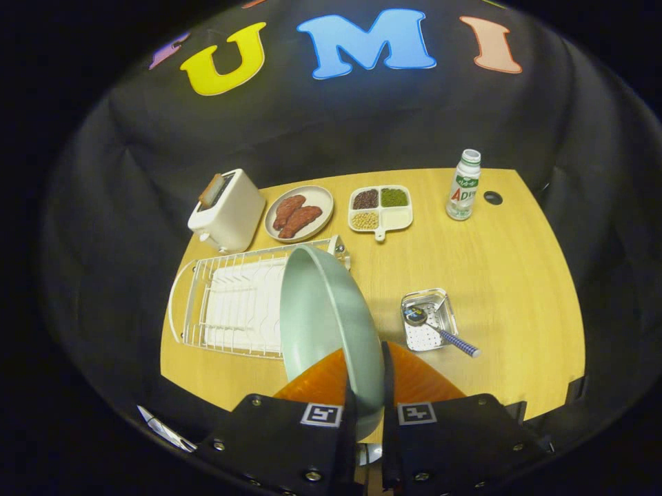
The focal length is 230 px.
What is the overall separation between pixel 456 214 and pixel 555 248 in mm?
283

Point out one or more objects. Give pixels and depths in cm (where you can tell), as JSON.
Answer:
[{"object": "small metal basket", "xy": [430, 320], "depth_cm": 35.6}, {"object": "drink bottle", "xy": [465, 184], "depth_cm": 37.1}, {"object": "white wire dish rack", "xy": [230, 303]}, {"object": "pale green plate", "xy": [323, 317]}, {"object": "white toaster", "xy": [227, 210], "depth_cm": 51.8}]

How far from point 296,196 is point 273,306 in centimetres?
36.3

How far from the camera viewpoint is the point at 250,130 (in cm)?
60.0

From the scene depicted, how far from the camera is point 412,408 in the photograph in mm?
60

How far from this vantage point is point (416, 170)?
61.3cm

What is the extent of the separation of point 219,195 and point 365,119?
0.475 metres

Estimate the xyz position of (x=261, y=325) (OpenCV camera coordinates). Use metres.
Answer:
(-0.158, 0.189, 0.453)

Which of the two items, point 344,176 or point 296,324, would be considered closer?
point 296,324

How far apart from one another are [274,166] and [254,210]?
23.0cm

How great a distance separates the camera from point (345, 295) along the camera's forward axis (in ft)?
0.367

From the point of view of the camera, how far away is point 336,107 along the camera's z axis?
21.14 inches

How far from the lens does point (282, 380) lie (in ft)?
1.236

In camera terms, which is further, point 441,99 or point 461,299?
point 441,99

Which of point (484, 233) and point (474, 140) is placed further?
point (474, 140)

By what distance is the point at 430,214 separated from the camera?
19.73 inches

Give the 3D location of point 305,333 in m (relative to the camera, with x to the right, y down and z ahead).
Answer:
(-0.032, 0.109, 0.238)

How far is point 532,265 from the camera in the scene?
343 mm
